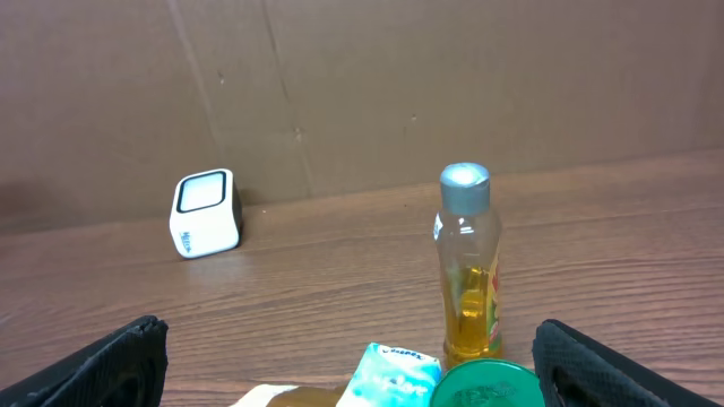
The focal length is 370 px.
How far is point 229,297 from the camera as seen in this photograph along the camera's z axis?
1.408 ft

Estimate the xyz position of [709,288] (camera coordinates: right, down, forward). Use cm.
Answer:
(30.9, 7.7, 32.0)

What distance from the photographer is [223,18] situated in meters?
0.54

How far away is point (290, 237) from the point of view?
53.5cm

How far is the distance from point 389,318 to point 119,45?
0.58m

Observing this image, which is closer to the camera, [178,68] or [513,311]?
[513,311]

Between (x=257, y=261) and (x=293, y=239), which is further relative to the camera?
(x=293, y=239)

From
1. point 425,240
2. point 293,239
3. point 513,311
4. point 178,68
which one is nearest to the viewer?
point 513,311

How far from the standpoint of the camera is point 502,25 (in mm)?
505

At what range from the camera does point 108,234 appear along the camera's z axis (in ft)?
2.17

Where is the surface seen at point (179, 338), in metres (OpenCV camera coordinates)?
(-0.187, 0.143, 0.379)

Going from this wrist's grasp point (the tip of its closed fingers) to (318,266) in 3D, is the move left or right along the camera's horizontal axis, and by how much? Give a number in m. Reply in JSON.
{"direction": "left", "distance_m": 0.050}

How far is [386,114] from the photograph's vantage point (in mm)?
577

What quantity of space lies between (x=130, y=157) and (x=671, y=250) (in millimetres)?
798

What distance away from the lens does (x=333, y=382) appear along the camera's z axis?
0.988ft

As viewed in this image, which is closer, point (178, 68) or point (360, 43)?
point (360, 43)

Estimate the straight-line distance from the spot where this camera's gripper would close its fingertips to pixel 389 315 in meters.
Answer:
0.28

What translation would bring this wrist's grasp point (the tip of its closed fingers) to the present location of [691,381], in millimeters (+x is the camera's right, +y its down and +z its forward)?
(229, 89, 156)

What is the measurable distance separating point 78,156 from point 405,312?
672mm

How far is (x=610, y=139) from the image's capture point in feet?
1.84

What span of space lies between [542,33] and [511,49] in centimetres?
4.3

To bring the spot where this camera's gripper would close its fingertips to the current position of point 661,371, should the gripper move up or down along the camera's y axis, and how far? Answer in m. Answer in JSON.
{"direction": "down", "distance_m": 0.087}

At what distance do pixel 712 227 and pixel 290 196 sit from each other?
0.57 meters

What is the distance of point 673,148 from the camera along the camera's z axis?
0.56 m

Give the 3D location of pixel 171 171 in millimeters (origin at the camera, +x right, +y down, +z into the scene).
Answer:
(-340, -55, 662)

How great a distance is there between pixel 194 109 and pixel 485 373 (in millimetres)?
587

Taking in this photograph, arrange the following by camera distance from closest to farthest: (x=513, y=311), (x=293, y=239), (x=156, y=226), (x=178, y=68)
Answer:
(x=513, y=311) → (x=293, y=239) → (x=178, y=68) → (x=156, y=226)
